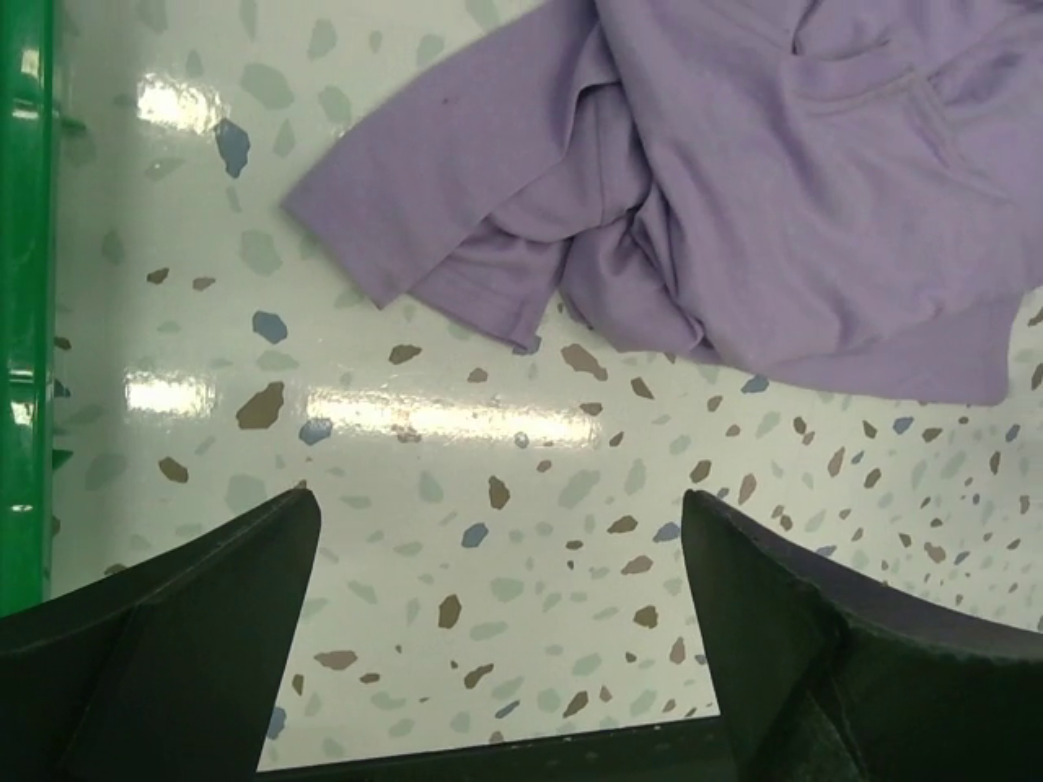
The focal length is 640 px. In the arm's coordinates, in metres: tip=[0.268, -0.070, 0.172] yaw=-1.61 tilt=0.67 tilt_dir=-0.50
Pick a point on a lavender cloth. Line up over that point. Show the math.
Lavender cloth: pixel (787, 191)
Where the gripper would land: (392, 365)
Error right in the picture ≈ 0.190 m
Error up in the picture ≈ 0.082 m
Picture right, in the arm's axes = (cos(yaw), sin(yaw)) = (cos(-1.61), sin(-1.61)) = (-0.039, -0.999)
Picture up, in the arm's axes = (-sin(yaw), cos(yaw)) = (0.999, -0.039)
Move = error right × picture right + error up × picture up = 0.190 × (-0.039, -0.999) + 0.082 × (0.999, -0.039) = (0.075, -0.193) m
New position = tip + move = (0.268, -0.070) + (0.075, -0.193) = (0.343, -0.263) m
Length of the move = √(0.075² + (-0.193)²) = 0.207 m
Lined up before moving (within 0.02 m)? 0.207 ≥ 0.02, so no
